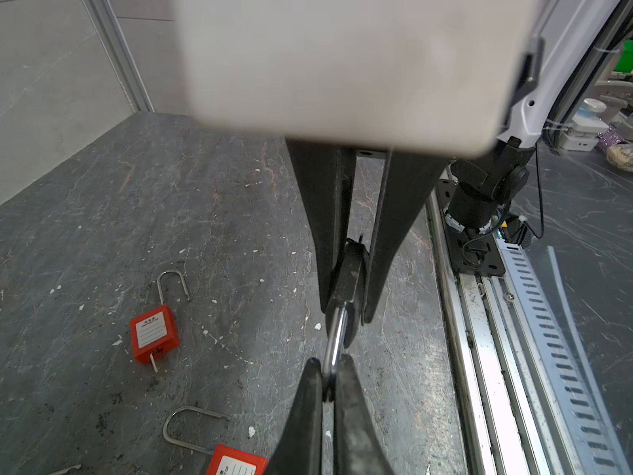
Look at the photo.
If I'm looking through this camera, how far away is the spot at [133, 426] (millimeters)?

265 mm

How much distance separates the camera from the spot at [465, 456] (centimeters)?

24.4 cm

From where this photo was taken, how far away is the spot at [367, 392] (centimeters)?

27.6 cm

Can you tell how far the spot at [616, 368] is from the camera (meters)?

0.281 m

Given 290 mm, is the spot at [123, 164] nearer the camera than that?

no

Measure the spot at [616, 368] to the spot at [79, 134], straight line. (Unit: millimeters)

954 mm

